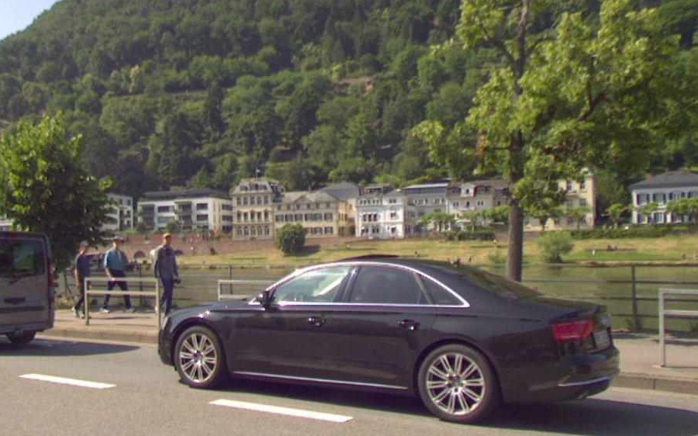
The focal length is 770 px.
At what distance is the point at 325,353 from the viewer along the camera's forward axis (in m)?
7.77

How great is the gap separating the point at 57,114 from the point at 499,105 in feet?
36.4

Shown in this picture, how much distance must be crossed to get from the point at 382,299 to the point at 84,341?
26.3ft

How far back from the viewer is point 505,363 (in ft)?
23.2

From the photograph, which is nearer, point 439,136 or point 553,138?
point 439,136

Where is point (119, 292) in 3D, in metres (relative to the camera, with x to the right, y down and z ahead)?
(-5.26, 1.65, 17.09)

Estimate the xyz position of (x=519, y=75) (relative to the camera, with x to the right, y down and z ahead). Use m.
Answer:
(2.68, -2.23, 13.34)

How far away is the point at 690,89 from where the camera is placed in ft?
39.9

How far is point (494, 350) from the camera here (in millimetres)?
7130

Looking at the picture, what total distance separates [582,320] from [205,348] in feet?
12.8

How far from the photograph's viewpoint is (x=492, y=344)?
7040 mm

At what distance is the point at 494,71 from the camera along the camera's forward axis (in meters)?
14.5

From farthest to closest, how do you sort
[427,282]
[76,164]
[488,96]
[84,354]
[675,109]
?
[76,164] > [488,96] > [675,109] > [84,354] > [427,282]

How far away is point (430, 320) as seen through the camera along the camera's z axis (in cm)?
739

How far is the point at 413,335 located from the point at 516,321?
0.91m

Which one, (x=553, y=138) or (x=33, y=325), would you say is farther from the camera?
(x=553, y=138)

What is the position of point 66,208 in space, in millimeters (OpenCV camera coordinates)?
(-6908, -252, 18148)

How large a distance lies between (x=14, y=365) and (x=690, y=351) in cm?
925

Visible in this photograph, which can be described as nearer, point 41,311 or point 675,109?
point 41,311

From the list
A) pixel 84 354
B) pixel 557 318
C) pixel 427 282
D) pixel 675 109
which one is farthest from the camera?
pixel 675 109

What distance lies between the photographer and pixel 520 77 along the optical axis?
41.6ft

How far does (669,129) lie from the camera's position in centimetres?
1274

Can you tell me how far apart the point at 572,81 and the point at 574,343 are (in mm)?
6018
